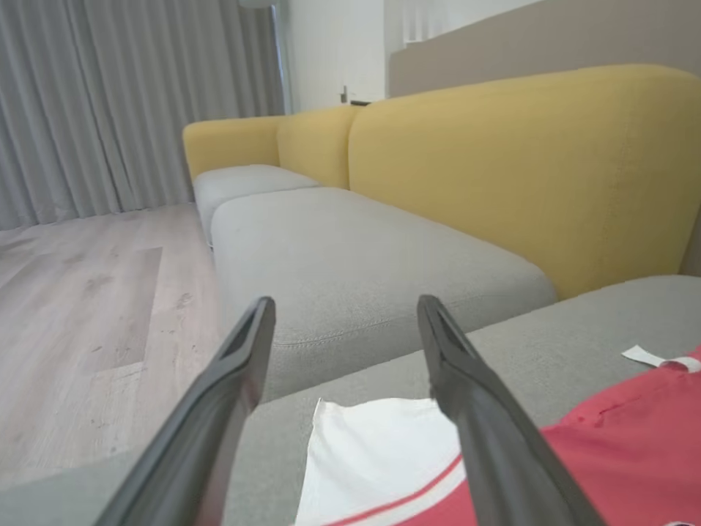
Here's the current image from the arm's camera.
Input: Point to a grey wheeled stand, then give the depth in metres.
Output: not found
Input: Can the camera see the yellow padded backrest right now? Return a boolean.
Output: true
